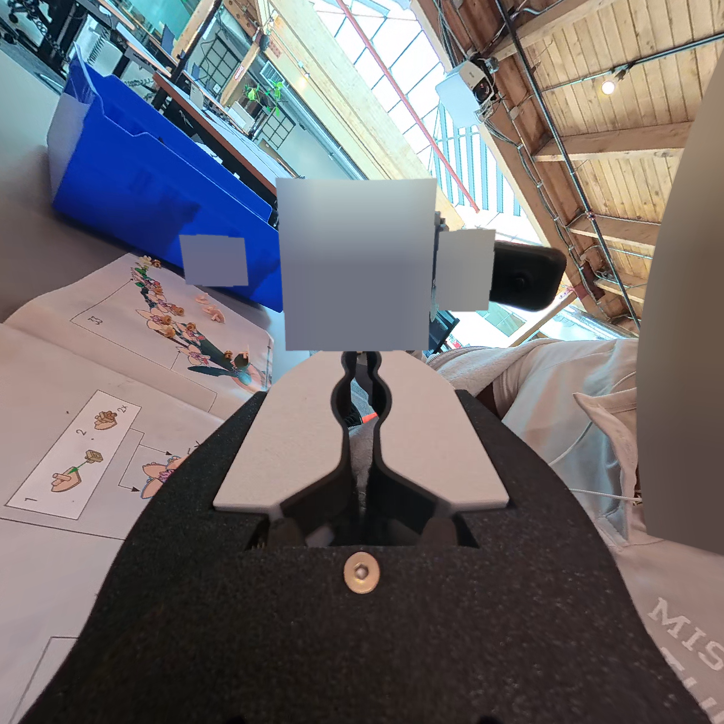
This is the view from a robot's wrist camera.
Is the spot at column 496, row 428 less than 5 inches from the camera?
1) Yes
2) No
1)
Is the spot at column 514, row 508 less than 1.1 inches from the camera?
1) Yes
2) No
2)
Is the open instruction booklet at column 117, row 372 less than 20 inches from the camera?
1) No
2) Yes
2)
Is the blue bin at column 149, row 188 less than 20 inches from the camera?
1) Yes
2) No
1)
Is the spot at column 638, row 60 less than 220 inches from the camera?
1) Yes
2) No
1)
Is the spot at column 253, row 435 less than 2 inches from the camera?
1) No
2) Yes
1)
